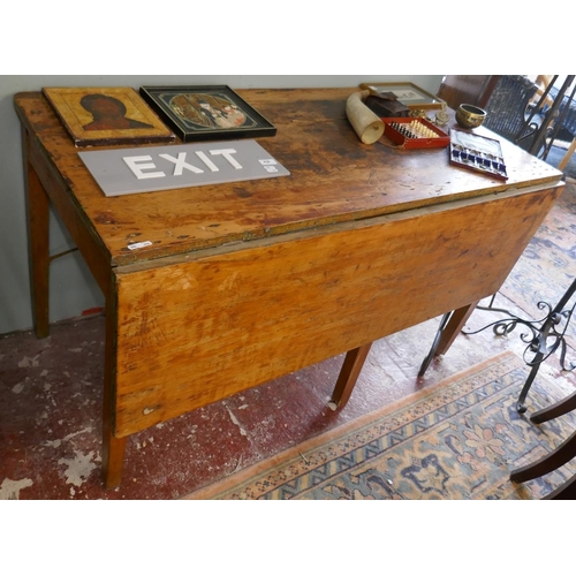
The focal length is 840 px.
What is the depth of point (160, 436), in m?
2.657
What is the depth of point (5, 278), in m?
2.730
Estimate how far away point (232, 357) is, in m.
2.259
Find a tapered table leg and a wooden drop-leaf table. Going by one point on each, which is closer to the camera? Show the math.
Tapered table leg: pixel (38, 243), depth ≈ 264.1 cm
Wooden drop-leaf table: pixel (273, 254), depth ≈ 211.0 cm
Depths: 211.0 < 264.1
Answer: wooden drop-leaf table
